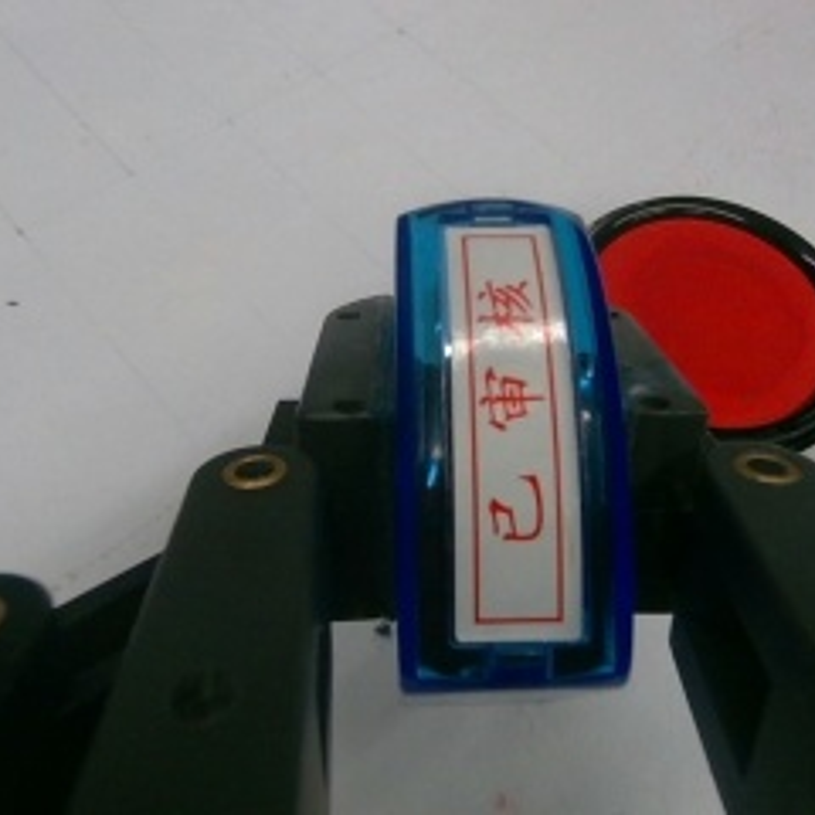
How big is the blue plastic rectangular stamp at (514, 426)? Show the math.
Actual span ≈ 5.9 cm
Opposite edges: (514, 202), (514, 684)
Span in pixels = 684 - 202 = 482 px
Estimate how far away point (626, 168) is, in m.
0.197
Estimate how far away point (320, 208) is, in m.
0.185
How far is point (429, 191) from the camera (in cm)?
18.9
